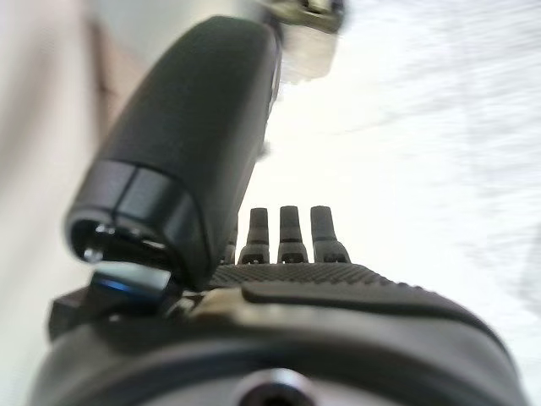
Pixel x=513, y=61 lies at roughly 50 centimeters from the camera.
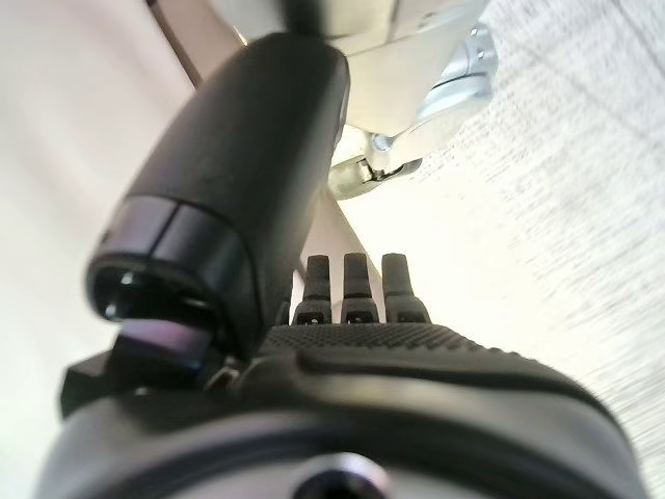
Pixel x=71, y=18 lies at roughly 35 centimeters from the camera.
